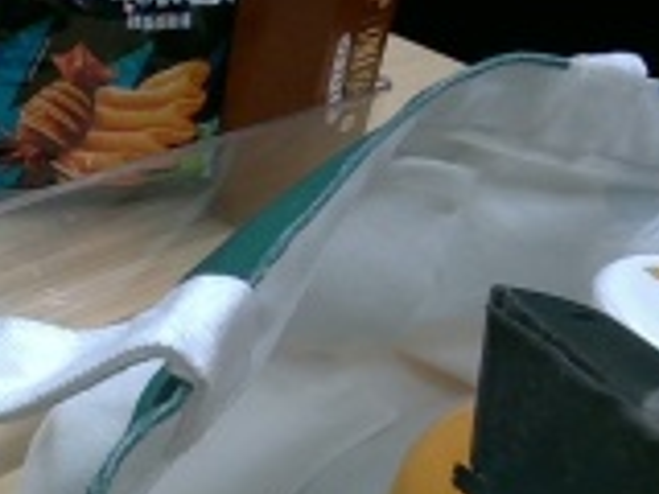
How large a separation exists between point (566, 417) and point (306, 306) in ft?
0.67

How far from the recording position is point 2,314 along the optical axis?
353mm

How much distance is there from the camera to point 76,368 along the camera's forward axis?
15.4cm

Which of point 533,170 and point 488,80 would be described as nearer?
point 488,80

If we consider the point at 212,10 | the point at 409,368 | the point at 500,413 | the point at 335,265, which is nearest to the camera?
the point at 500,413

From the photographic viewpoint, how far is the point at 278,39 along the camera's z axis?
39.4 cm

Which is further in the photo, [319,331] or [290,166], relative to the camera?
[290,166]

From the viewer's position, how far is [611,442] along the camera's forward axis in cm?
8.2

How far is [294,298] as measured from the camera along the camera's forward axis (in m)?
0.19

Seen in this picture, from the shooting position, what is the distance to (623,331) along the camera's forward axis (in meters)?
0.10

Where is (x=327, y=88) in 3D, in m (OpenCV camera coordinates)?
(-0.003, -0.068, 0.395)

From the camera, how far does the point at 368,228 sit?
28.1 centimetres

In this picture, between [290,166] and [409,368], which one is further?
[290,166]

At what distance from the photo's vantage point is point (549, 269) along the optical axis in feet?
1.00

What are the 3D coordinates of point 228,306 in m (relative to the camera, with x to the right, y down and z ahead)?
(-0.018, 0.010, 0.157)

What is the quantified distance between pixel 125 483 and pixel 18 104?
28.3 centimetres

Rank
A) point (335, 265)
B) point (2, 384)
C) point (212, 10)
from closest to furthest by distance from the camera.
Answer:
point (2, 384) → point (335, 265) → point (212, 10)

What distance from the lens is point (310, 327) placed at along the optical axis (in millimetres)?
301

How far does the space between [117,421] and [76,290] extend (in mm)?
200

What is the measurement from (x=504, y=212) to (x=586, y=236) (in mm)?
30

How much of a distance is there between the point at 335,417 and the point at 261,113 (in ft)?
0.50

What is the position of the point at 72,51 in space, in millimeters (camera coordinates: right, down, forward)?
(-109, -84, 371)

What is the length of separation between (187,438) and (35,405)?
28 millimetres
